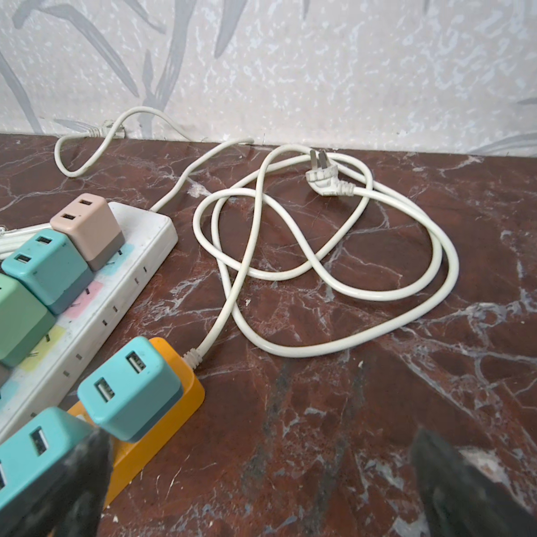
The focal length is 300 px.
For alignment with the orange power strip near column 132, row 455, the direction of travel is left.
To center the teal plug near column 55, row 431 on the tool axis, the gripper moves 9.4cm left and 4.1cm down.
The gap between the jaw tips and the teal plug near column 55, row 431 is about 10.8cm.
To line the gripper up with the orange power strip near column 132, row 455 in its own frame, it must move 8.5cm down.
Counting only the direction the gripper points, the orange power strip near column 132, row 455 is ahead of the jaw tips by 5.3cm.
